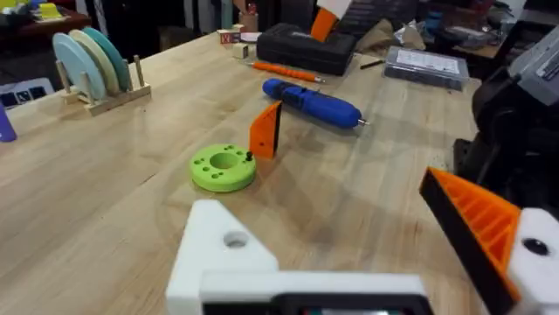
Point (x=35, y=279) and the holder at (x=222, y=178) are 8.3 inches apart.
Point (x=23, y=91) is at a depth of 55.6 inches.
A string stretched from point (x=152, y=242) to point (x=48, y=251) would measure 3.9 inches.
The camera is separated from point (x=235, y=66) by 30.9 inches.
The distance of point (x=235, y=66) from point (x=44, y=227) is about 21.8 inches.
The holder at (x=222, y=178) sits 16.1 inches from the camera.
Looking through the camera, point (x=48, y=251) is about 12.7 inches away.
